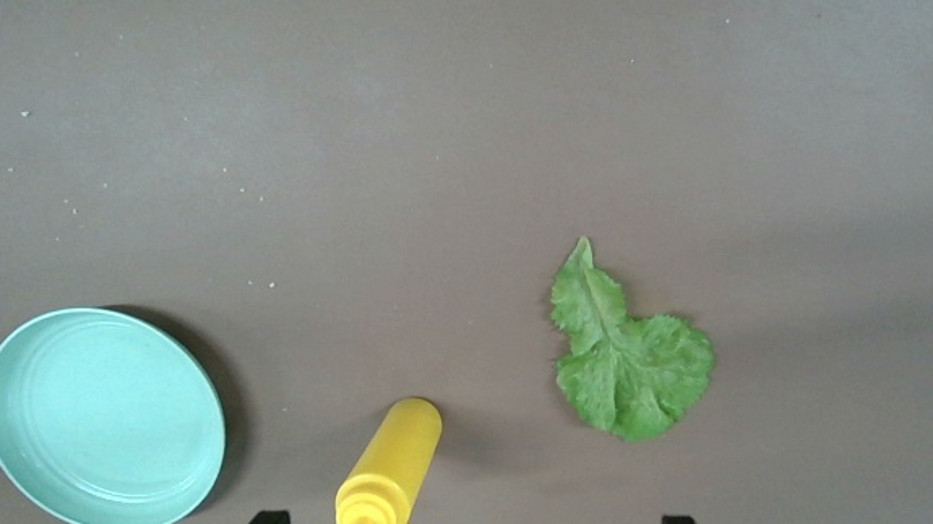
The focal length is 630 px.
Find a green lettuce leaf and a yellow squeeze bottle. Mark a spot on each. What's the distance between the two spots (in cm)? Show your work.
Green lettuce leaf: pixel (633, 375), depth ≈ 50.2 cm
Yellow squeeze bottle: pixel (377, 497), depth ≈ 38.4 cm
Offset in the image plane ≈ 18.8 cm
Depth offset = 50.2 - 38.4 = 11.8 cm
Distance = √(offset in the image plane² + depth offset²) = √(18.8² + 11.8²) = 22.2 cm
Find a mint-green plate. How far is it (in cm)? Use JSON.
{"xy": [109, 408], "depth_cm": 52.6}
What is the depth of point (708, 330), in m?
0.505
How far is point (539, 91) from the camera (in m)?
0.466
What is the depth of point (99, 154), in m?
0.484
